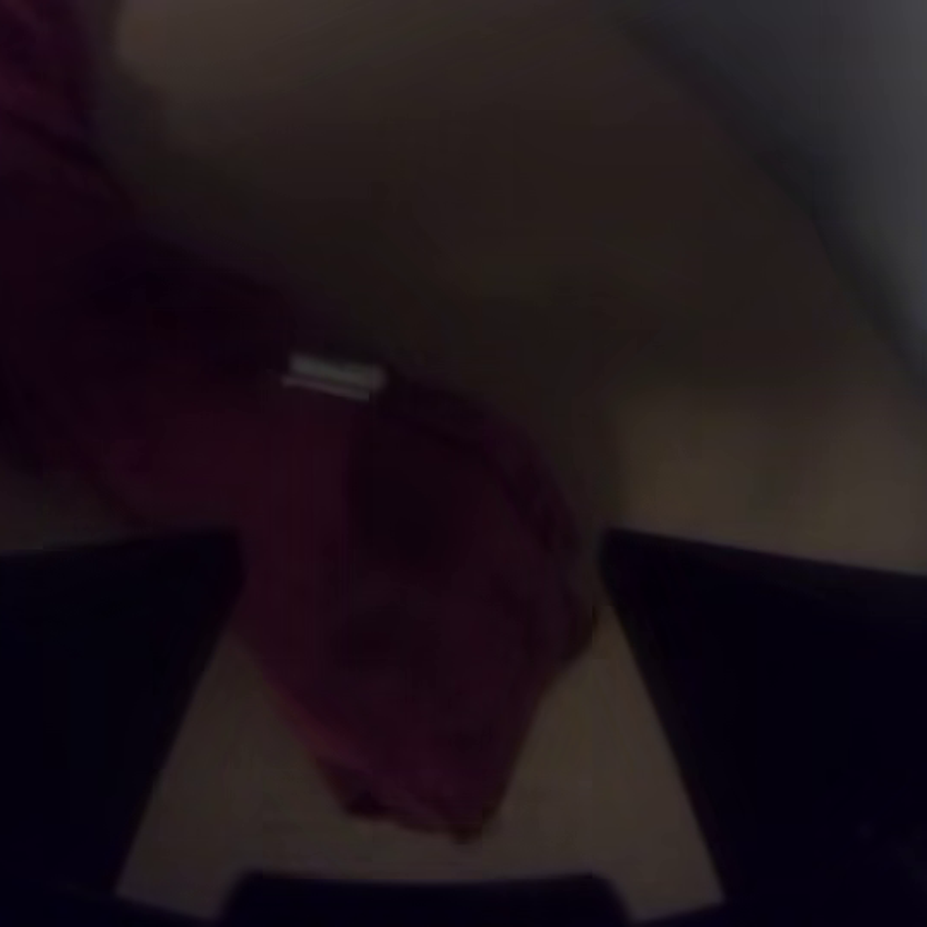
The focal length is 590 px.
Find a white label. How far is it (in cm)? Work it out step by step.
Location: (337, 375)
Edges: (288, 366), (385, 387)
Size in pixels = √((385 − 288)² + (387 − 366)²) = 99 px
Real size ≈ 3.7 cm
Depth = focal length × real size / size in pixels = 590 × 3.7 / 99 = 22.1 cm
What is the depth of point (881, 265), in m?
0.381
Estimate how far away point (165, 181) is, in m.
0.236
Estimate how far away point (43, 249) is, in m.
0.205
